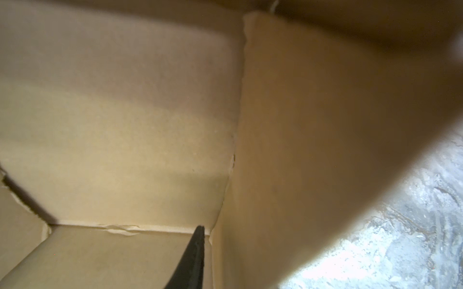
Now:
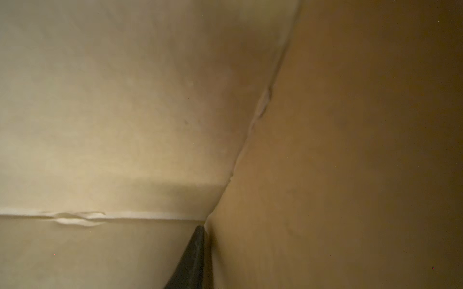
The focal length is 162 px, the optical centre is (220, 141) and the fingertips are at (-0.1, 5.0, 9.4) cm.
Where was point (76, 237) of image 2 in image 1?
[120, 242]
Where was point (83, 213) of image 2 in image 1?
[124, 226]
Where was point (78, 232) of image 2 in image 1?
[122, 239]
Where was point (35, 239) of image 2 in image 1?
[95, 242]
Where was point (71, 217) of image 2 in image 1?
[117, 228]
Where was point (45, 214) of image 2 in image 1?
[101, 225]
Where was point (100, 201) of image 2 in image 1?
[136, 217]
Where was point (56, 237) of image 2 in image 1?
[107, 242]
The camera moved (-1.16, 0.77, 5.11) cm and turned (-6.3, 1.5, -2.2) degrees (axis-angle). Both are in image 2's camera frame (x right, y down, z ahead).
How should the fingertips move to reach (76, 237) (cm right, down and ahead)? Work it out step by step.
In image 1: (120, 242)
Lens distortion: small
With the camera's turn undone = (120, 242) rotated by (6.3, -1.5, 2.2) degrees = (117, 216)
Parallax in x = 117 - 76 = 41 px
Pixels from centre = 117 - 220 = -103 px
Depth = (focal length × move right - pixels from centre × move ahead) / parallax = (162 × (-1.16) - (-103) × 5.11) / 41 = (-187.92 - (-526.33)) / 41 = 338.41 / 41 = 8.3 cm
Right of the camera ≈ -7.4 cm
Down from the camera ≈ 4.6 cm
From the fingertips = (right, down, depth) - fingertips = (-7.4, 4.6, 8.3) - (-0.1, 5.0, 9.4) = (-7.3, -0.4, -1.1) cm
Would closing now pinch that exact spot? no
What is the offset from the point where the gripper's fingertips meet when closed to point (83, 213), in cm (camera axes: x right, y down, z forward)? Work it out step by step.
In image 1: (124, 226)
Lens distortion: small
With the camera's turn undone = (124, 226) rotated by (6.3, -1.5, 2.2) degrees = (120, 202)
Parallax in x = 120 - 83 = 37 px
Pixels from centre = 120 - 220 = -100 px
Depth = (focal length × move right - pixels from centre × move ahead) / parallax = (162 × (-1.16) - (-100) × 5.11) / 37 = (-187.92 - (-511)) / 37 = 323.08 / 37 = 8.7 cm
Right of the camera ≈ -7.3 cm
Down from the camera ≈ 3.7 cm
From the fingertips = (right, down, depth) - fingertips = (-7.3, 3.7, 8.7) - (-0.1, 5.0, 9.4) = (-7.2, -1.3, -0.7) cm
Would closing now pinch that exact spot? no
